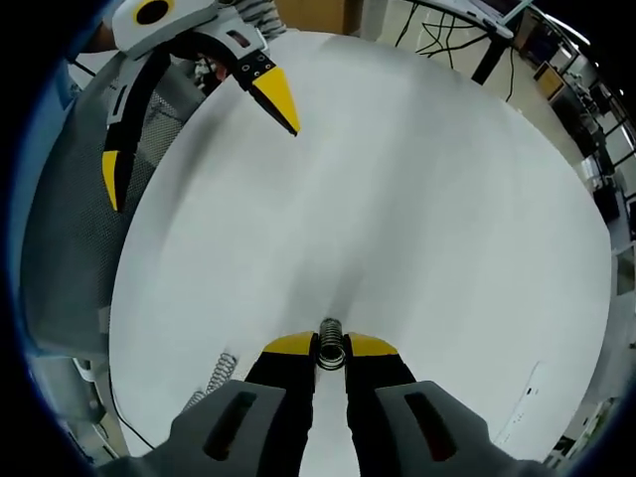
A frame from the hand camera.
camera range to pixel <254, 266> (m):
0.166
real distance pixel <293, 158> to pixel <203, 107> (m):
0.175
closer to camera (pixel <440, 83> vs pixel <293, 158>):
pixel <293, 158>
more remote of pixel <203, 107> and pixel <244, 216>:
pixel <203, 107>
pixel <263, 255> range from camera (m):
0.168
